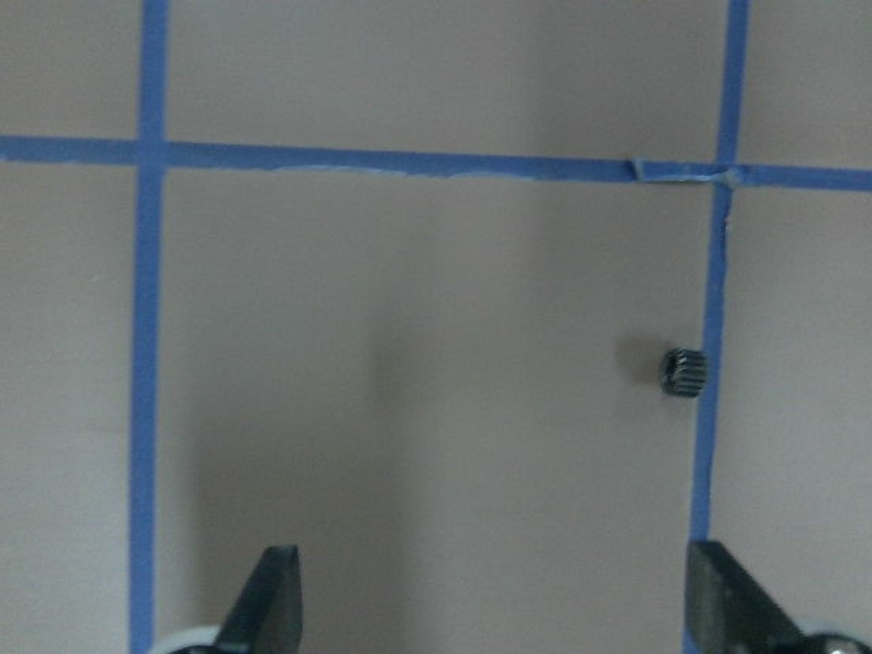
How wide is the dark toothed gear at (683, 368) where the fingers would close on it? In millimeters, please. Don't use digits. Twenty millimetres
